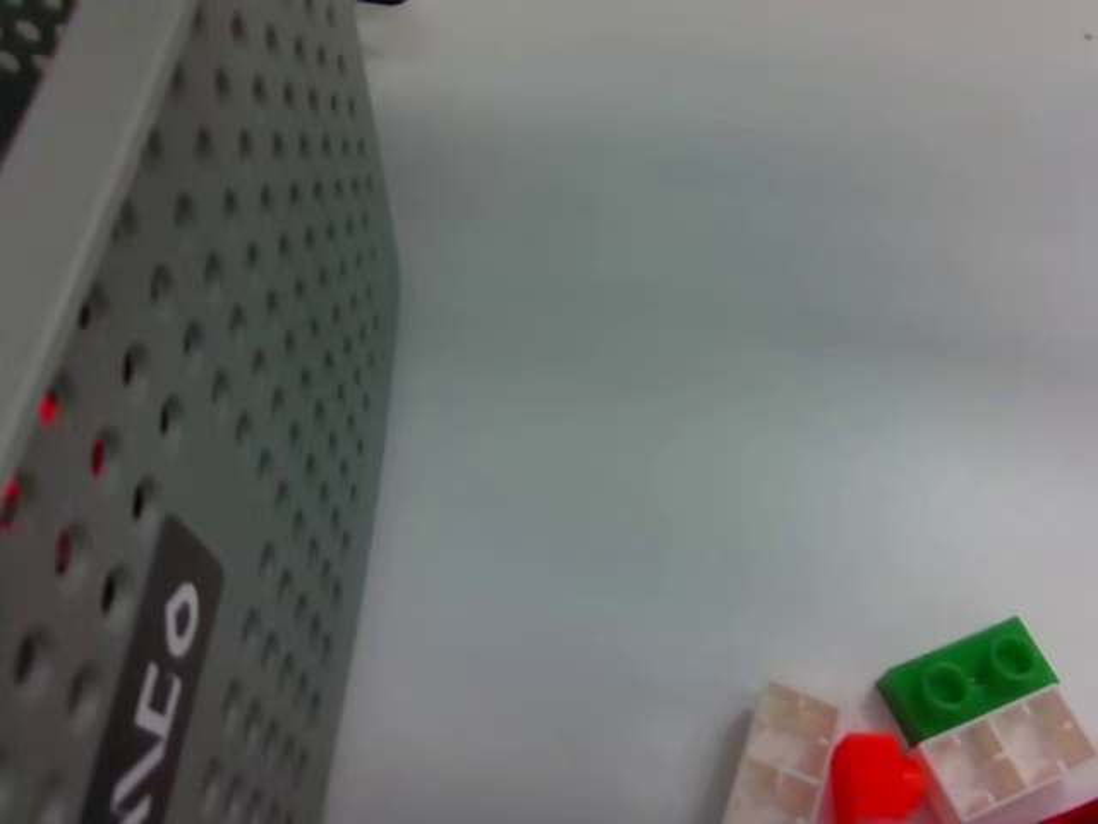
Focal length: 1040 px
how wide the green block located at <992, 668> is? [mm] 14 millimetres or so.
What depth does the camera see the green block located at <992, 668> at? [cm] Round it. That's 21 centimetres.
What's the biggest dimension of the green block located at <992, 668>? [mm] Roughly 31 millimetres at its longest.
